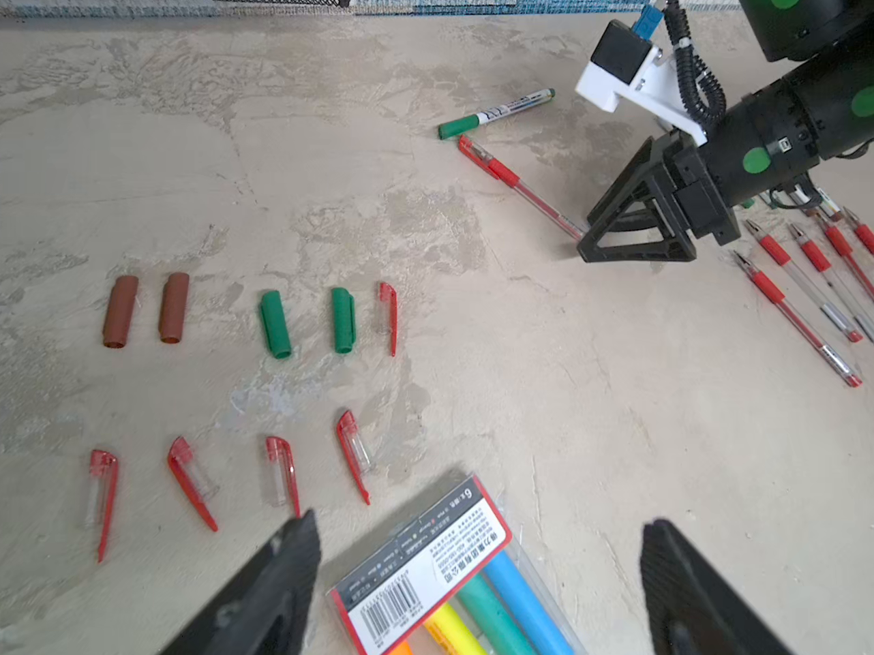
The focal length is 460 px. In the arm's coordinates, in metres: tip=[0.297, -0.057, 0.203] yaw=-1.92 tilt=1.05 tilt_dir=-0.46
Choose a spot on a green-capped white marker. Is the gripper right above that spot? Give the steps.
Green-capped white marker: pixel (470, 122)
Spot straight below the gripper: (413, 581)
Offset right in the image ≈ 0.030 m
Offset up in the image ≈ 0.339 m
Image right, in the arm's axes = (cos(yaw), sin(yaw)) = (cos(-1.92), sin(-1.92)) = (-0.342, -0.940)
Image up, in the arm's axes = (-sin(yaw), cos(yaw)) = (0.940, -0.342)
Move = offset right × image right + offset up × image up = 0.030 × (-0.342, -0.940) + 0.339 × (0.940, -0.342) = (0.308, -0.144) m
New position = tip + move = (0.297, -0.057) + (0.308, -0.144) = (0.605, -0.201) m
Length of the move = √(0.308² + (-0.144)²) = 0.340 m
Lined up (within 0.02 m)? 0.340 ≥ 0.02, so no
